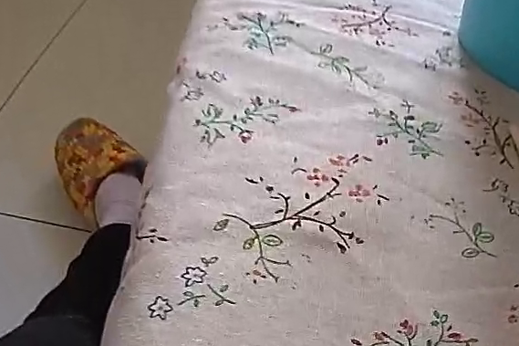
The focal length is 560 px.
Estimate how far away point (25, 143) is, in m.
0.835
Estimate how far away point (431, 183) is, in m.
0.261
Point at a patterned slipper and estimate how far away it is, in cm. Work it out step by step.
Pixel: (90, 152)
Edge pixels: (64, 190), (120, 137)
Size in the image = sqrt((120 - 64)**2 + (190 - 137)**2) = 77 px
Physical size ~ 10.3 cm
Depth = focal length * physical size / size in the image = 560 * 10.3 / 77 = 74.9 cm
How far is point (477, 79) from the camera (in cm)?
31.6
